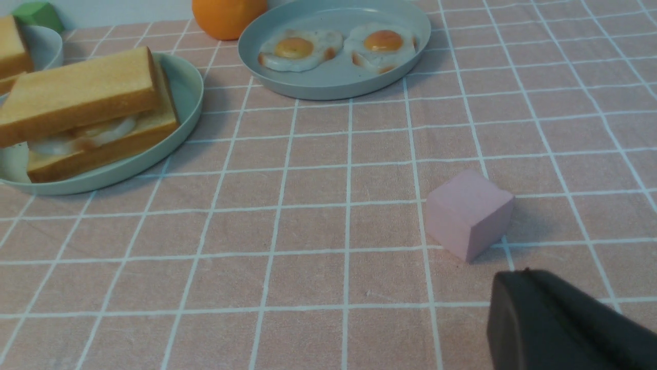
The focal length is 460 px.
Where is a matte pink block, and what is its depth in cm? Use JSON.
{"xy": [468, 204], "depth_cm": 26.0}
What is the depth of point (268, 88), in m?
0.43
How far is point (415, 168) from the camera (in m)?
0.34
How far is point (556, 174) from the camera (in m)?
0.32
